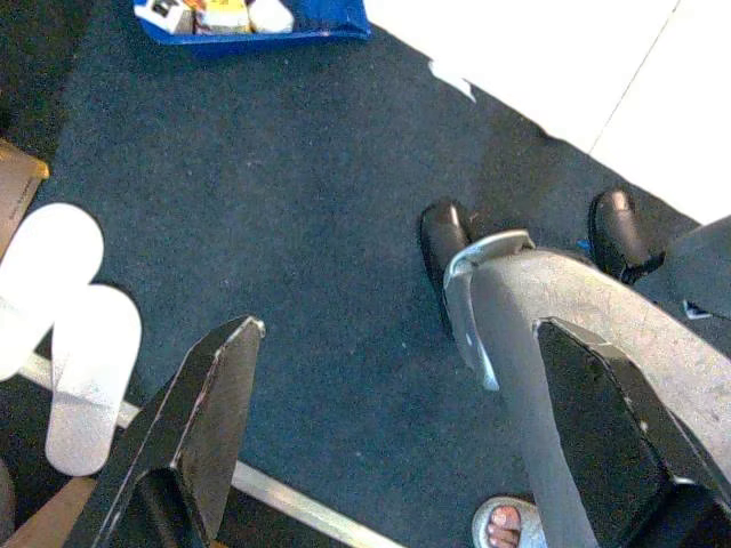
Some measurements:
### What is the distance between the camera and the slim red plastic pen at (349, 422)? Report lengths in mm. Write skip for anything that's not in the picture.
skip

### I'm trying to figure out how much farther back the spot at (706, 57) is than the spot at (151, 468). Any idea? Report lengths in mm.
roughly 599 millimetres

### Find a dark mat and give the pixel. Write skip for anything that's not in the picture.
(344, 287)

